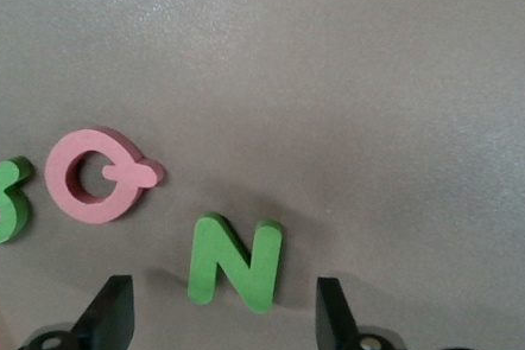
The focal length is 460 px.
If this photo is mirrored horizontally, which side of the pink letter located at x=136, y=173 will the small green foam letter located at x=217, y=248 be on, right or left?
left
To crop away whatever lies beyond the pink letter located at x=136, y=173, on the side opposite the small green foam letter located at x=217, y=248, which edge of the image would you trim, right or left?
left
